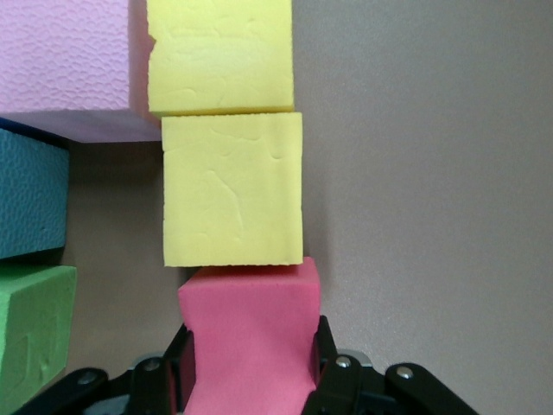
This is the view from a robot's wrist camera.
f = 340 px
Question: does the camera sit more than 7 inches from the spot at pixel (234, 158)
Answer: nope

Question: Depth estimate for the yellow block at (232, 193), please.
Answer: roughly 5.5 inches

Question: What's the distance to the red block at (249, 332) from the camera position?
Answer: roughly 5.3 inches

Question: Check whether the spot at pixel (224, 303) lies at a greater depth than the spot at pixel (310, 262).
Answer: nope

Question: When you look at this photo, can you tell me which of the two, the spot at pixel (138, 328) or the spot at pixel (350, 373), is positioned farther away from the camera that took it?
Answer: the spot at pixel (138, 328)

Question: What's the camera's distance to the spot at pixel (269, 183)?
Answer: roughly 5.5 inches

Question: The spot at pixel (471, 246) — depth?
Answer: roughly 7.7 inches

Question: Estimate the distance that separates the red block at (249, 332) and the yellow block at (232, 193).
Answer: roughly 2.3 inches

